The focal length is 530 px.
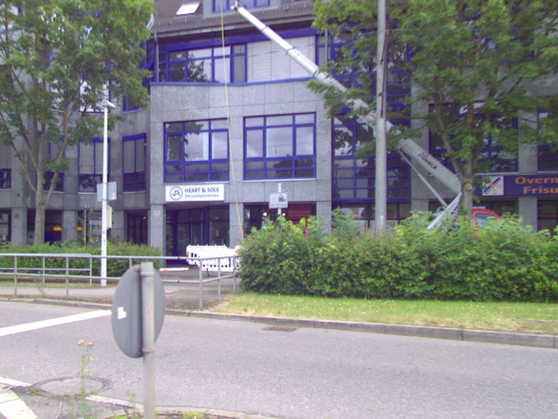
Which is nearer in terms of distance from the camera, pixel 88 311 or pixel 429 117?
pixel 88 311

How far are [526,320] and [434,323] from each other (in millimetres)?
1179

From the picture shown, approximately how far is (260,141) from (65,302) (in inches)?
776

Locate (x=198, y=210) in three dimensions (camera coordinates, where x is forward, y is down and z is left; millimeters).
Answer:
(27372, 65, 4199)

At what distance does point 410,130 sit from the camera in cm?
1904

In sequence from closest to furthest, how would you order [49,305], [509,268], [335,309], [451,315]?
[451,315]
[335,309]
[49,305]
[509,268]

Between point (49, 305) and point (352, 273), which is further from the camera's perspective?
point (352, 273)

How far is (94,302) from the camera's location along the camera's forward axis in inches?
395

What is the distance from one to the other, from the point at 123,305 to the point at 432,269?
6.57 meters

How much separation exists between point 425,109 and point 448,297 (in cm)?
1214

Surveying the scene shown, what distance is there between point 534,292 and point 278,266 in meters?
5.18

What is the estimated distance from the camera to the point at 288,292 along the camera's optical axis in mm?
12419

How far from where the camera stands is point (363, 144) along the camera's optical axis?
23.5m

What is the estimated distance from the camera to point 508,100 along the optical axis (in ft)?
58.6

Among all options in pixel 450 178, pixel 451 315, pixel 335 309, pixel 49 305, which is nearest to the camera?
pixel 451 315

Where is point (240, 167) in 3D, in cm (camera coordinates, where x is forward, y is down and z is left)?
(2337, -179, 170)

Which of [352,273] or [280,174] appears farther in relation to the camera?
[280,174]

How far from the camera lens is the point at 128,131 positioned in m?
28.0

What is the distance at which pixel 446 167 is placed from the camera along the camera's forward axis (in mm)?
20503

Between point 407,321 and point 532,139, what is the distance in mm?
11760

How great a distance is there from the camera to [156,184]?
23.8 meters

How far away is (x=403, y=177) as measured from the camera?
2313 cm

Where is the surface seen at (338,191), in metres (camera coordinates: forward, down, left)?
(23.47, -0.73, -2.43)
